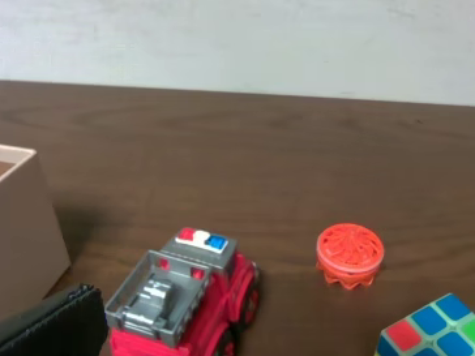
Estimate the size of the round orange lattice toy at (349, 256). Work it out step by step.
Real size ≈ 4.9 cm
Edges: (317, 256), (383, 256)
Apparent size = 383 - 317 = 66 px
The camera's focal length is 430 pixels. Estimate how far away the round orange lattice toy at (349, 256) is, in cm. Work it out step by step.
Distance = focal length · real size / apparent size = 430 · 4.9 / 66 = 31.9 cm
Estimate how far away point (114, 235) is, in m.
0.351
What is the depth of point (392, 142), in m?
0.517
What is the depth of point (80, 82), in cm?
58.9
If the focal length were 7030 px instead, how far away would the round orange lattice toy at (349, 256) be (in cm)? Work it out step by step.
Distance = focal length · real size / apparent size = 7030 · 4.9 / 66 = 521.9 cm
